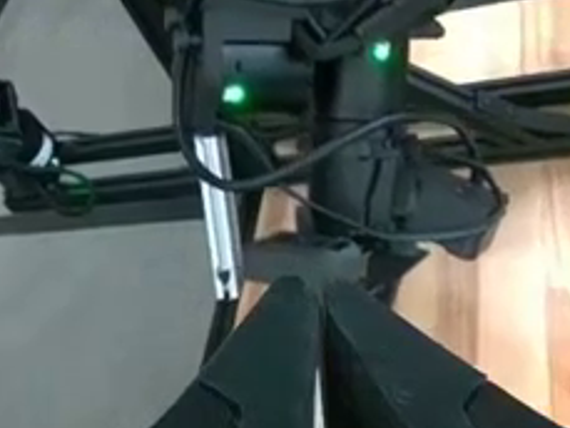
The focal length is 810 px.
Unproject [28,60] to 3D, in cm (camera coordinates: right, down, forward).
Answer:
(-82.6, -49.2, 255.6)

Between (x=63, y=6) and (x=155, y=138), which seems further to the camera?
(x=63, y=6)

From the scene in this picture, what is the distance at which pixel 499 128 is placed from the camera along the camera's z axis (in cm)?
60.6

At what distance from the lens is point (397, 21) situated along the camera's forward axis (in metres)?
0.412

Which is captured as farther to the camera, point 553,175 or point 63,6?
point 63,6

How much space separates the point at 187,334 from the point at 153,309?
0.119 meters

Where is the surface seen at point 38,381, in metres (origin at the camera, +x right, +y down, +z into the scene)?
(-0.538, 0.364, 1.768)

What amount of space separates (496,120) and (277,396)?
560 millimetres

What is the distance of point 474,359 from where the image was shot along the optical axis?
550mm

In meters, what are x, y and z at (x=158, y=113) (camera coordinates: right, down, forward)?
(-0.341, -0.271, 2.152)

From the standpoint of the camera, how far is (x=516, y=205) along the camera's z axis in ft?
1.994

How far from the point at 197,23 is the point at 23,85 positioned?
223.1 centimetres

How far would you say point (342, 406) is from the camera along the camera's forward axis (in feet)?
0.306

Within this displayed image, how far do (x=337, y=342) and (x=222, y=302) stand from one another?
571 mm

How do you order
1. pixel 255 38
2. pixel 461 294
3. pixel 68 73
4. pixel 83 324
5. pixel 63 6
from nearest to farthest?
1. pixel 255 38
2. pixel 461 294
3. pixel 83 324
4. pixel 68 73
5. pixel 63 6

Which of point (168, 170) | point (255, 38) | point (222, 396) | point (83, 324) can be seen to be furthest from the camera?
point (83, 324)

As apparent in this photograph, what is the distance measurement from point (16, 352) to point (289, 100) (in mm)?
1582

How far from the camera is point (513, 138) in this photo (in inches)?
24.05

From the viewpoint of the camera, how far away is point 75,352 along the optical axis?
5.856 feet

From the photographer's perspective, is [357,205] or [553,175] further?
[553,175]

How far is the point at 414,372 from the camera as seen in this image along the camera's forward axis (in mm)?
78

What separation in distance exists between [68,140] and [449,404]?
2.543 feet

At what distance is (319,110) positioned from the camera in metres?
0.448
